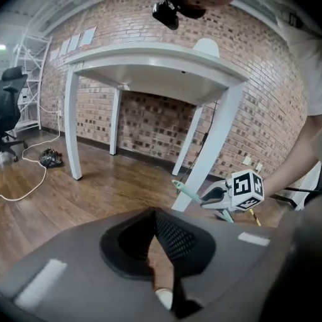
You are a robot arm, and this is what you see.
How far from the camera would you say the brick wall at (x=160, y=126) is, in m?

0.882

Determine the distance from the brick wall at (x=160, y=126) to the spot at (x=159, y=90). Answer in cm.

34.2

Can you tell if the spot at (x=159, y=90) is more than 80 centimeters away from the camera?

Nope

